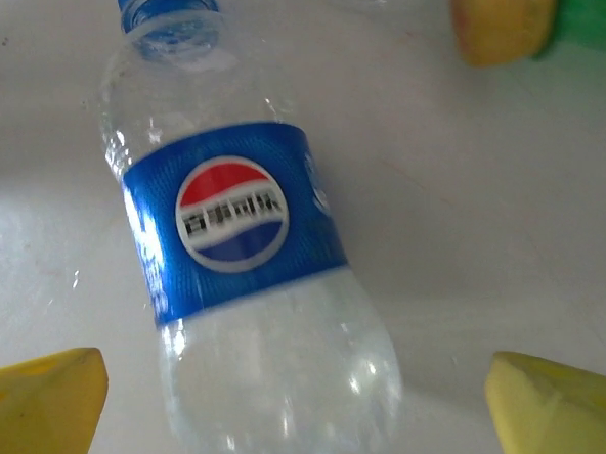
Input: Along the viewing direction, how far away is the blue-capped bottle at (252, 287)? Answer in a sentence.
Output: The blue-capped bottle at (252, 287) sits about 9.1cm away.
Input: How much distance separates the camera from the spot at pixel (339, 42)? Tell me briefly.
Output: 14.1cm, roughly.
